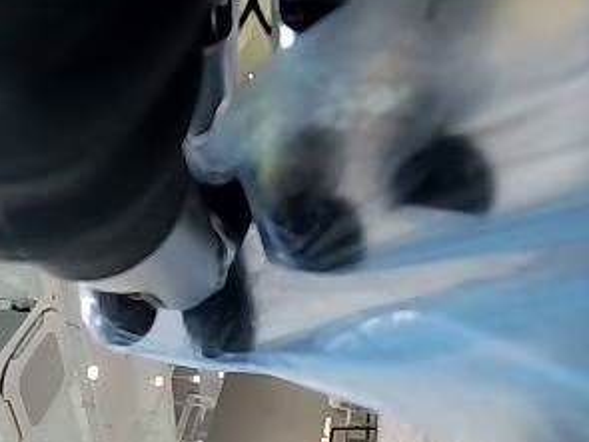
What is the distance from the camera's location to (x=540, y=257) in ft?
0.34

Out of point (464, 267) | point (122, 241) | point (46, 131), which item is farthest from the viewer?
point (464, 267)

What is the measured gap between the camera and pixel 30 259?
0.08 metres

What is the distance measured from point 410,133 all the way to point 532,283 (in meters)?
0.03

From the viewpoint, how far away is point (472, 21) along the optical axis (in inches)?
3.74

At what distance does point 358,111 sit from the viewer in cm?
10.7

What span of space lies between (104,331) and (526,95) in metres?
0.09

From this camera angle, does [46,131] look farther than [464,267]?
No

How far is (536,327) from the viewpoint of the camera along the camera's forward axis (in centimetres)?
10.6

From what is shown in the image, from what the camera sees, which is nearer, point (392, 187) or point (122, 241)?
point (122, 241)

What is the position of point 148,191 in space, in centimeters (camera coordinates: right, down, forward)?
(-1.7, -0.4, 7.4)

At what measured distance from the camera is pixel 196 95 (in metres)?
0.08

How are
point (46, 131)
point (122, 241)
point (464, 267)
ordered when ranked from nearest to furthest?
point (46, 131) < point (122, 241) < point (464, 267)

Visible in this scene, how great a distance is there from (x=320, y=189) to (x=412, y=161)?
16 millimetres

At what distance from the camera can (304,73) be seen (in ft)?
0.36

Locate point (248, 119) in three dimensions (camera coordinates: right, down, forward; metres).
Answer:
(-0.008, -0.018, 0.115)

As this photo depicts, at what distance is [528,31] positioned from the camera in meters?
0.09

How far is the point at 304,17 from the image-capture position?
0.11 m

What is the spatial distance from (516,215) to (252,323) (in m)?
0.05

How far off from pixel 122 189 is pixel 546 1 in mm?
59

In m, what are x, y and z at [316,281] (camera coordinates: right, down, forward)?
(0.004, 0.011, 0.115)

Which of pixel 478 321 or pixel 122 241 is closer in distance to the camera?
pixel 122 241

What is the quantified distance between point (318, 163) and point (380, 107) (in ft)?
0.04
